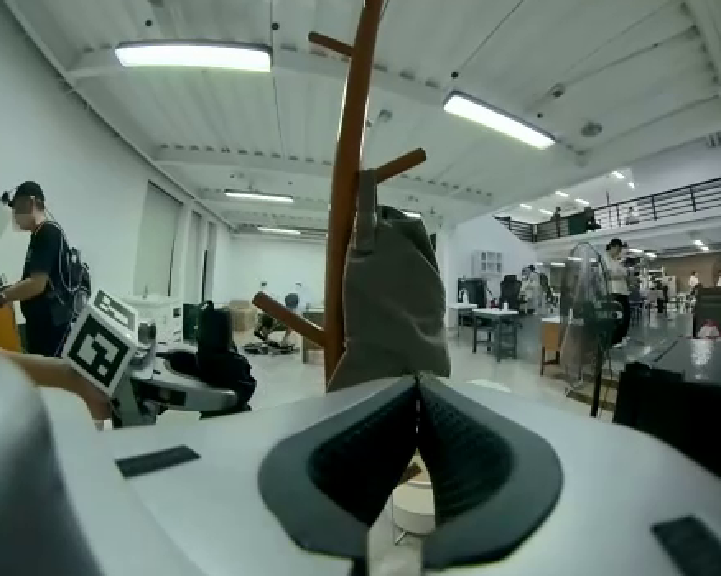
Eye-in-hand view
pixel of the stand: column 351, row 140
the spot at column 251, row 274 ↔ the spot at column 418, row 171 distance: 4.2 metres
